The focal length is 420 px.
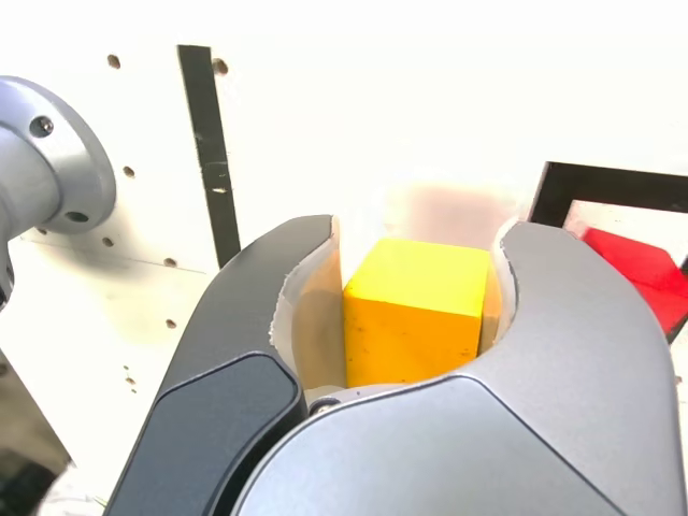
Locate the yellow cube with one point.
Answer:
(414, 312)

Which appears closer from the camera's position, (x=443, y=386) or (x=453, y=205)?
(x=443, y=386)

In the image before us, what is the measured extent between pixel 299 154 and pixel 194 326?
0.547 feet

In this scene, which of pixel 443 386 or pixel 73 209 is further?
pixel 73 209

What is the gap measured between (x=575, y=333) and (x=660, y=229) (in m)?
0.19

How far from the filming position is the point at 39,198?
0.25 m

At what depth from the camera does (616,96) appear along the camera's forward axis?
0.18 metres

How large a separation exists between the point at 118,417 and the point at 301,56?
1.459 feet

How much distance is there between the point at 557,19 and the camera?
0.17m

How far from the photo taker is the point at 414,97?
20.1 centimetres

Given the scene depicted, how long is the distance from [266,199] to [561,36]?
17.0 centimetres

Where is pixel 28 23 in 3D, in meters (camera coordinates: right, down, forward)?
(-0.171, -0.129, 0.228)

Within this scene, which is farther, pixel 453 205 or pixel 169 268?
pixel 169 268

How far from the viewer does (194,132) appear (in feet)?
0.79

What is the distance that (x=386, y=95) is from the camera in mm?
204

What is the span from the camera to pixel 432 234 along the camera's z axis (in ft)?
0.79

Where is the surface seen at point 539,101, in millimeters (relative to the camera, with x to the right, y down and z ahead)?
(90, -71, 189)

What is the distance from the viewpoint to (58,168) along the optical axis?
0.834 ft
